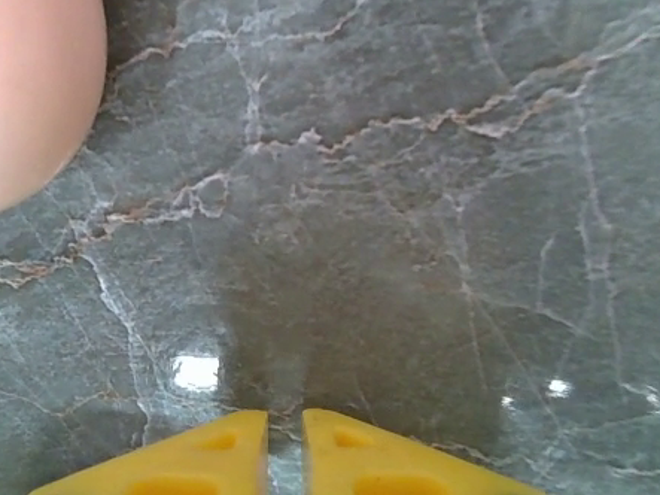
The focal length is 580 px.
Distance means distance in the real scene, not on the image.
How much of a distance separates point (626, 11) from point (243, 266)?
0.057m

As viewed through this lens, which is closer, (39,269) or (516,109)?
(516,109)

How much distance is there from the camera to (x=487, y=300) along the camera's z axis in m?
0.080

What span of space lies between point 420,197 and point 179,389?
51mm

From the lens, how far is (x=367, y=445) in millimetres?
79

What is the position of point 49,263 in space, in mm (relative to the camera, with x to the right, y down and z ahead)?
(-45, 3, 89)

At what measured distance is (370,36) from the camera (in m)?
0.069

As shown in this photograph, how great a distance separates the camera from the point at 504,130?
7.1cm

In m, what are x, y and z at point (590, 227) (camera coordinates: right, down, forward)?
(0.032, -0.003, 0.074)

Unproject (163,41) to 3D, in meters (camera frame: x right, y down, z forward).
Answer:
(-0.022, -0.027, 0.073)

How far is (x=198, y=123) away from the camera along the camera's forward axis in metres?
0.076

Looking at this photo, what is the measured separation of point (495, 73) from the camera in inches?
2.70

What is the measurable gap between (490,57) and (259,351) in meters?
0.053

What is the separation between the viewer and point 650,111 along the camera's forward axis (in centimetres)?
6.8

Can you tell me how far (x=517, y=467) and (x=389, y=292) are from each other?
34 millimetres

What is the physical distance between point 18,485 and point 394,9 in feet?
0.365

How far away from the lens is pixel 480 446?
9.0cm

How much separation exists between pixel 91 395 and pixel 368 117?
6.8 centimetres

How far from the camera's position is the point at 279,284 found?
0.085 m
